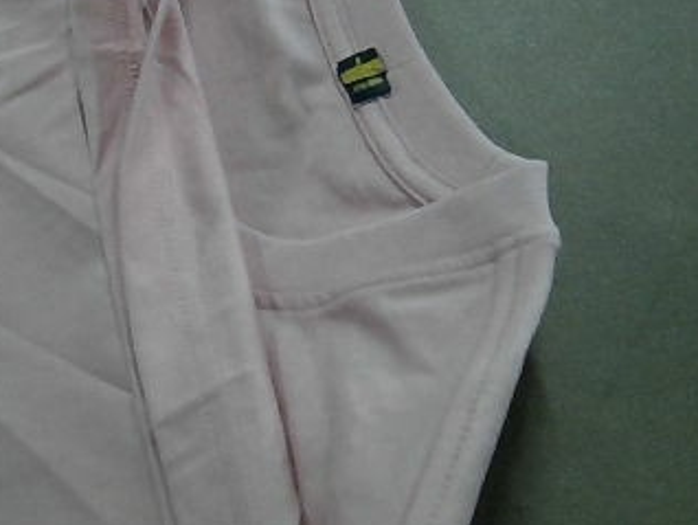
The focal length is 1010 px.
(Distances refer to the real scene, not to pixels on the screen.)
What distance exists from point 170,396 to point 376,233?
0.067 m

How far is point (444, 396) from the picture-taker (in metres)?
0.235

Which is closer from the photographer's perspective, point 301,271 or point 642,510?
point 642,510

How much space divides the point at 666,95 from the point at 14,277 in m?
0.180

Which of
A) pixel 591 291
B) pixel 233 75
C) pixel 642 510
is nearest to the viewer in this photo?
pixel 642 510

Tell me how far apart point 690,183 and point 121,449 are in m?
0.157

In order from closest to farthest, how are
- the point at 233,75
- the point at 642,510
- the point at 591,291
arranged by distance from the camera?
the point at 642,510 < the point at 591,291 < the point at 233,75

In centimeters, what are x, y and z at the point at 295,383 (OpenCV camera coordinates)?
(-1.3, 2.9, 24.6)

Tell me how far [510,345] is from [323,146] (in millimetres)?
79

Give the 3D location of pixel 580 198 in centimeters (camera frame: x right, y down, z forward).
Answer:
(5.8, -1.6, 26.6)

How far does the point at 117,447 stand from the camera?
0.816ft

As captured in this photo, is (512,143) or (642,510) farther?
(512,143)

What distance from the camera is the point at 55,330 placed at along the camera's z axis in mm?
264

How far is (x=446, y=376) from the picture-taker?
238 millimetres

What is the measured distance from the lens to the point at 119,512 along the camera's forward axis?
0.794ft

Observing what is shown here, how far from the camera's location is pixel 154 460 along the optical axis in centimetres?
23.8

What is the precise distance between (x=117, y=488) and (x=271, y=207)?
84 millimetres

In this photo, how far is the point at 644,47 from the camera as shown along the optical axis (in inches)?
11.14

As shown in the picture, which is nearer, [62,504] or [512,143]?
[62,504]

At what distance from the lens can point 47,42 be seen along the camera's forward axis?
303 mm

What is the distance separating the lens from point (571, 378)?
0.248 meters

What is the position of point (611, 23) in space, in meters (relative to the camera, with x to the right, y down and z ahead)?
(0.070, -0.065, 0.287)
